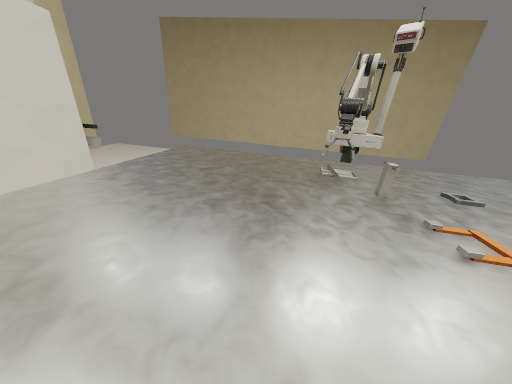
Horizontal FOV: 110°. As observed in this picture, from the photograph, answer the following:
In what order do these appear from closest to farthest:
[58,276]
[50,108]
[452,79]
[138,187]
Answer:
[58,276], [138,187], [50,108], [452,79]

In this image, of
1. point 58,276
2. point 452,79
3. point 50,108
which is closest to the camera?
point 58,276

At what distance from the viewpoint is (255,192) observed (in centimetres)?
70.0

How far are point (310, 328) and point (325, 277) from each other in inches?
4.24

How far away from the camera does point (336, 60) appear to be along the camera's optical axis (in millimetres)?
6242

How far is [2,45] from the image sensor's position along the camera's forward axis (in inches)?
52.78

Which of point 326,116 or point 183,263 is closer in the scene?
point 183,263

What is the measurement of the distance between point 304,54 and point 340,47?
1.181 meters

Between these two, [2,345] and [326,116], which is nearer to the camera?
[2,345]

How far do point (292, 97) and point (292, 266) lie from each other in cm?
765.6

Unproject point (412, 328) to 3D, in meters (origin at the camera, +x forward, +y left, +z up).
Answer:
(0.271, -0.236, -0.206)

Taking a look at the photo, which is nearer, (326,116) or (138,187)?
(138,187)

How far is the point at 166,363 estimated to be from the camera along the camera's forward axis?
0.700 ft

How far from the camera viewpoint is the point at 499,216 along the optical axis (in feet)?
2.177

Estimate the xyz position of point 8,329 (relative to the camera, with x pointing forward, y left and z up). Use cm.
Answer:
(23.3, 32.0, -17.8)

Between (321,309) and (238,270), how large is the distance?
0.509 feet

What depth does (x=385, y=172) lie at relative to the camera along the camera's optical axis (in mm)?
719

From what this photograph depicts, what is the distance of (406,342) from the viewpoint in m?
0.253

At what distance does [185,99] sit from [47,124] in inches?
270.48

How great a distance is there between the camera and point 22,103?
148.0 cm

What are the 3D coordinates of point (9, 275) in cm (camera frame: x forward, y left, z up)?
(30.2, 41.5, -14.0)

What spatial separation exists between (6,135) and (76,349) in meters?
2.215

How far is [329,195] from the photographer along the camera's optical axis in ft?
2.389
